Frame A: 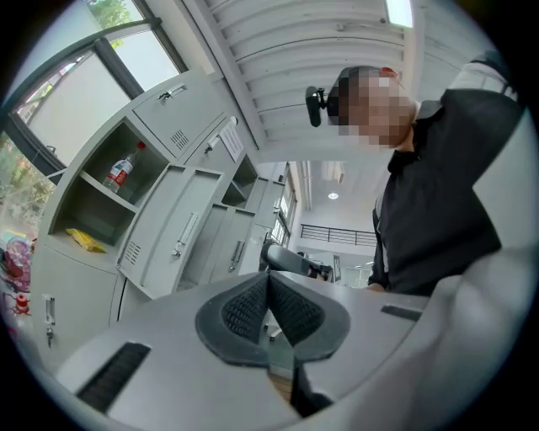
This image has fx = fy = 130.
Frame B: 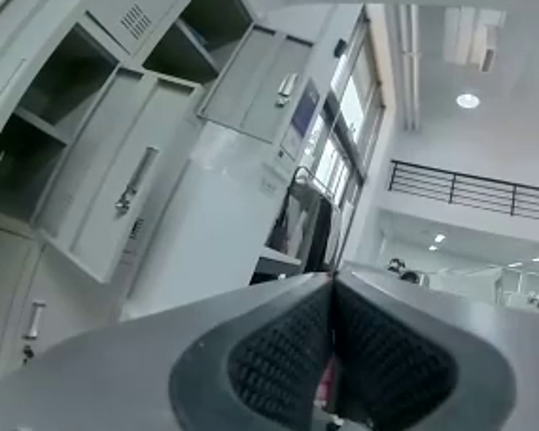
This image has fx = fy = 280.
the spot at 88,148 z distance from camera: 23.5 inches
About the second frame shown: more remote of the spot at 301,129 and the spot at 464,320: The spot at 301,129
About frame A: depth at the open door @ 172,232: 12.4 inches
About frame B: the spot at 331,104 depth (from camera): 129.3 inches
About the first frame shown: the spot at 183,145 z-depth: 17.3 inches
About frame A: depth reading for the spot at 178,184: 14.8 inches
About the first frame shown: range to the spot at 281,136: 70.8 inches
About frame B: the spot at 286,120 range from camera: 34.4 inches
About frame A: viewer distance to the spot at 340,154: 58.7 inches
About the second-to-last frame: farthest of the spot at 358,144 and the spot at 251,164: The spot at 358,144
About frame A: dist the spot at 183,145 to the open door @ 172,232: 14.6 inches
